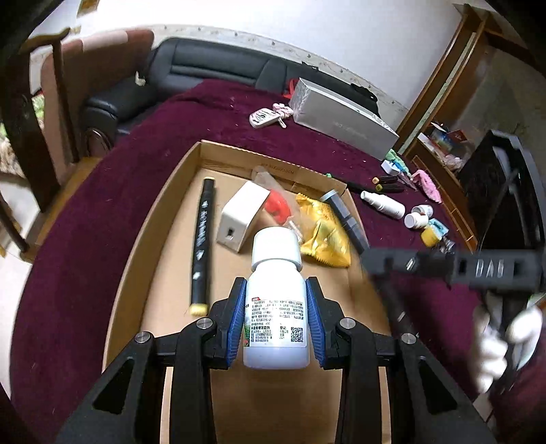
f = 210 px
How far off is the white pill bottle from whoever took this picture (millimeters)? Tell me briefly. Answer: About 81mm.
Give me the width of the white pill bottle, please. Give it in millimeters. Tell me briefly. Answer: Looks like 30mm.
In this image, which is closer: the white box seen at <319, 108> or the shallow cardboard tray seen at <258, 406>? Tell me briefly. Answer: Going with the shallow cardboard tray.
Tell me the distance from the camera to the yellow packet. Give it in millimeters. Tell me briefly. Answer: Depth: 203mm.
